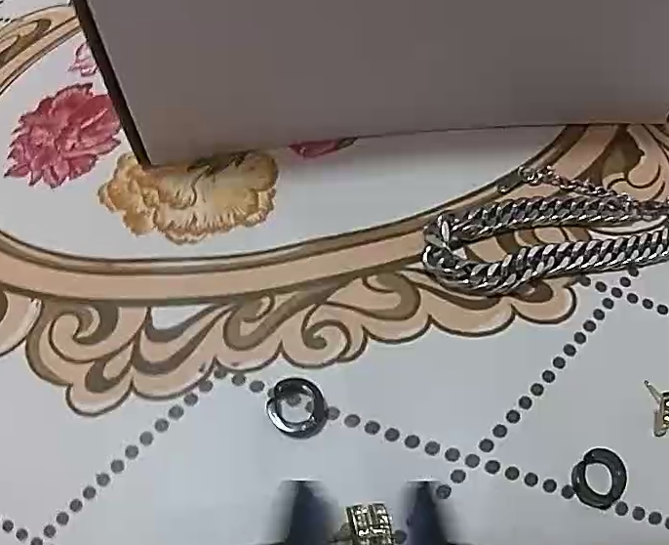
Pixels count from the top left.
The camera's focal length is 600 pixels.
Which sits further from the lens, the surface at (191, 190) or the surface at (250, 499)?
The surface at (191, 190).
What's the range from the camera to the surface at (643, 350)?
0.141 meters.
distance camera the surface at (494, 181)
0.169 meters.
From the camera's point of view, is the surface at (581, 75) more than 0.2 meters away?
No.
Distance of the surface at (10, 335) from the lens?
0.148 meters.
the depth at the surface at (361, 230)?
0.161 meters.
